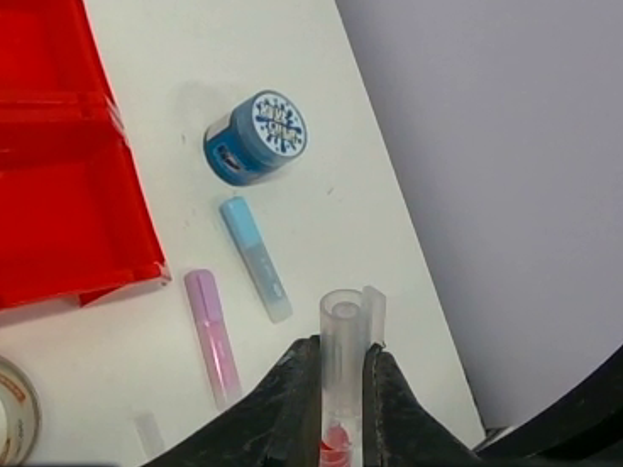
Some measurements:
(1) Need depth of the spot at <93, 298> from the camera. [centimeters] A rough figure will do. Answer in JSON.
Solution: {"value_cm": 47}
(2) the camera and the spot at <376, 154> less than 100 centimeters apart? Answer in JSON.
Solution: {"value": true}
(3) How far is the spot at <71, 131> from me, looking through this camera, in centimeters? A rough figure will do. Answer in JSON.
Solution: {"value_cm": 46}
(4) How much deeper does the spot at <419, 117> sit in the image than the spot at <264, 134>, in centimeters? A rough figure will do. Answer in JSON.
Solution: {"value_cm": 25}
